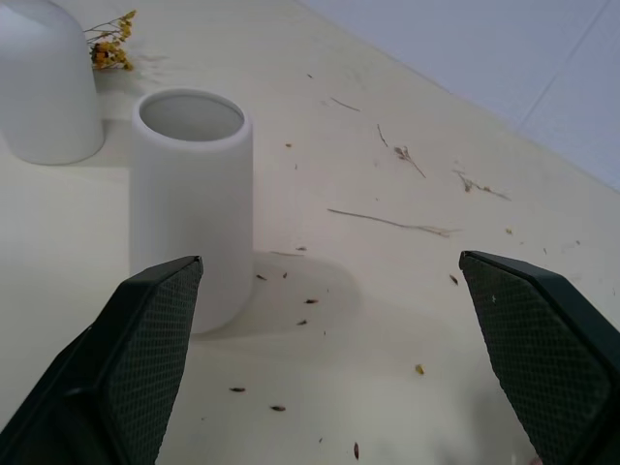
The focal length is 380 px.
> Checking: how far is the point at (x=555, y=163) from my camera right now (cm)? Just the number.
51.3
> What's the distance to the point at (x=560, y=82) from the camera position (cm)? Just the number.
52.2
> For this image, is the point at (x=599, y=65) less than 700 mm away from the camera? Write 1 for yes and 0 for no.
1
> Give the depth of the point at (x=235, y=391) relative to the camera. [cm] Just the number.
20.0
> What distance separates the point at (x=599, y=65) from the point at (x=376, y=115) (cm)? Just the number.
29.5
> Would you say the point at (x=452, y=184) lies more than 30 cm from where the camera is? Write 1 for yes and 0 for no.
1
